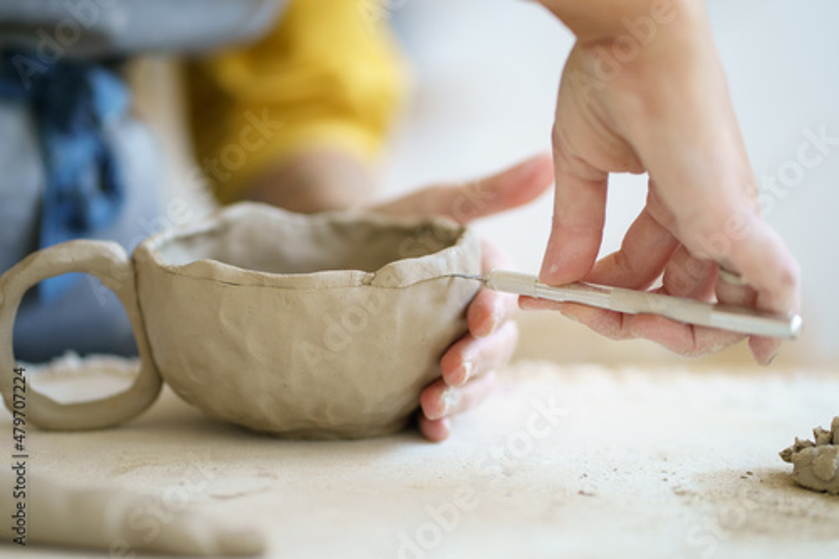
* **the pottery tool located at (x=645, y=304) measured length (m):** 0.135
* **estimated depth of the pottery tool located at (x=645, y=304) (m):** 0.505
